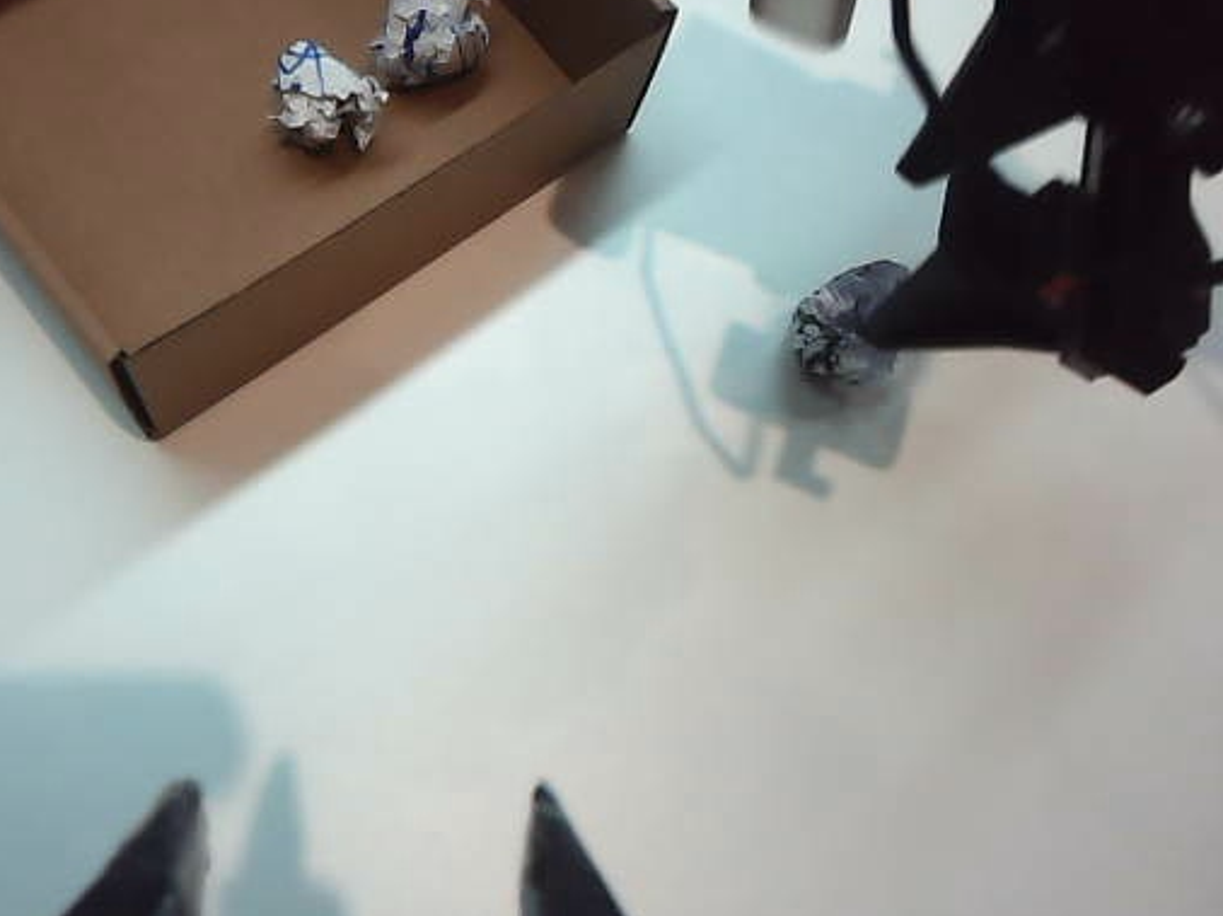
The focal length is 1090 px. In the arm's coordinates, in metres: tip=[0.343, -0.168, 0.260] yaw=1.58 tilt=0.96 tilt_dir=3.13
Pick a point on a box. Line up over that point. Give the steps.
Box: at (380, 279)
Where the gripper would land: (396, 891)
Error right in the picture ≈ -0.014 m
Error up in the picture ≈ 0.179 m
Picture right, in the arm's axes = (cos(yaw), sin(yaw)) = (cos(1.58), sin(1.58)) = (-0.009, 1.000)
Picture up, in the arm's axes = (-sin(yaw), cos(yaw)) = (-1.000, -0.009)
Move = error right × picture right + error up × picture up = -0.014 × (-0.009, 1.000) + 0.179 × (-1.000, -0.009) = (-0.179, -0.016) m
Target = tip + move = (0.343, -0.168) + (-0.179, -0.016) = (0.164, -0.184) m
Length of the move = √((-0.179)² + (-0.016)²) = 0.180 m
Lined up to begin with (within 0.02 m)? 0.180 ≥ 0.02, so no
